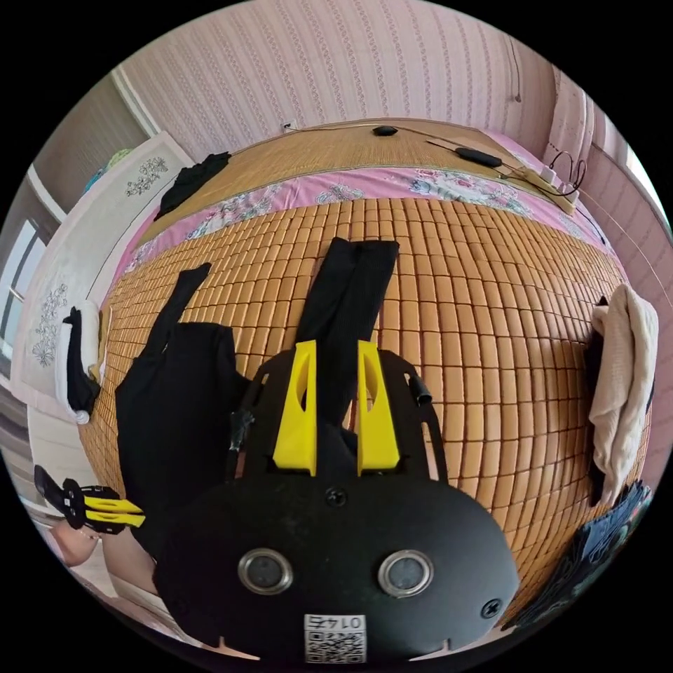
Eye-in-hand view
**Could you estimate how far pixel (x=447, y=450) is from the camera? Tell me briefly.**
Pixel (x=447, y=450) appears at a camera distance of 17.4 cm.

**Let me know the depth of pixel (x=292, y=335). Tell me briefly.**
Looking through the camera, pixel (x=292, y=335) is about 25.5 cm away.

**ok so pixel (x=375, y=277) and pixel (x=453, y=444), which one is further away from the camera in this shot
Answer in a sentence.**
Given pixel (x=375, y=277) and pixel (x=453, y=444), the farther one from the lens is pixel (x=375, y=277).

**How far is pixel (x=355, y=223) from where the picture was taken? Tell me briefly.**
Judging by eye, pixel (x=355, y=223) is 31.5 cm from the camera.

**Is pixel (x=319, y=191) or pixel (x=432, y=250) the nearer one? Answer in a sentence.**
Looking at pixel (x=319, y=191) and pixel (x=432, y=250), what sits nearer the lens is pixel (x=432, y=250).

**Please estimate how far pixel (x=319, y=191) lies from pixel (x=432, y=250). Tell me briefly.**
Pixel (x=319, y=191) and pixel (x=432, y=250) are 31.5 cm apart.

